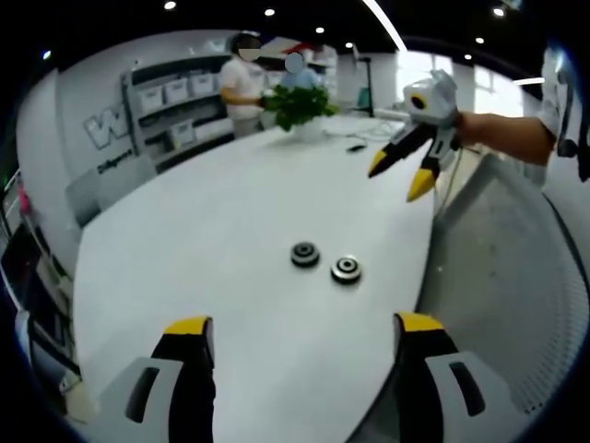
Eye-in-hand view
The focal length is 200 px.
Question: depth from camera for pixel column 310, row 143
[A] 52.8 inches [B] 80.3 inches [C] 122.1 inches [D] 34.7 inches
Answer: D

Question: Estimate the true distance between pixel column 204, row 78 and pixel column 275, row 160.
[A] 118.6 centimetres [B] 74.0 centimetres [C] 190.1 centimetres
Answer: C

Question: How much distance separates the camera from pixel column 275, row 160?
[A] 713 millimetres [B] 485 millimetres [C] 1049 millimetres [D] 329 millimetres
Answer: A

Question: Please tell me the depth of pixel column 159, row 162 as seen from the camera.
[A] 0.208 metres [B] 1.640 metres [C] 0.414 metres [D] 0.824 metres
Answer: B

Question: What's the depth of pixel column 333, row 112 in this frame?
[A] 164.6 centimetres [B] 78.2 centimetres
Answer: B

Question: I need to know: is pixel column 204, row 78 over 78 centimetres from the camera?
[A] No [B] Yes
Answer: B

